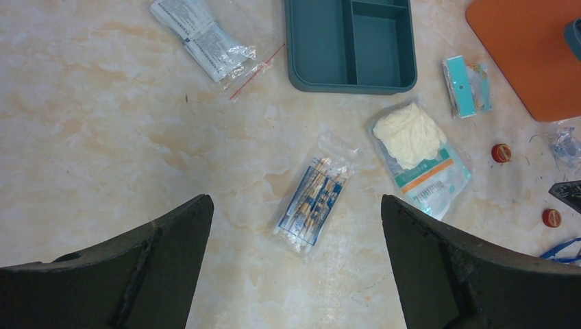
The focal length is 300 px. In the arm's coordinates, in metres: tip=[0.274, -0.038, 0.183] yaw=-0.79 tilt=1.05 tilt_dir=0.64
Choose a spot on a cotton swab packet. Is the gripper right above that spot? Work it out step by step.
Cotton swab packet: pixel (313, 199)
Spot straight below the gripper: (257, 208)
Offset right in the picture ≈ 0.059 m
Offset up in the picture ≈ 0.009 m
Picture right, in the arm's axes = (cos(yaw), sin(yaw)) = (cos(-0.79), sin(-0.79)) = (0.704, -0.710)
Picture up, in the arm's axes = (-sin(yaw), cos(yaw)) = (0.710, 0.704)
Move = offset right × picture right + offset up × picture up = 0.059 × (0.704, -0.710) + 0.009 × (0.710, 0.704) = (0.048, -0.036) m
Target = tip + move = (0.274, -0.038) + (0.048, -0.036) = (0.322, -0.074) m
Distance to move = √(0.048² + (-0.036)²) = 0.060 m
Lined up (within 0.02 m)? 0.060 ≥ 0.02, so no
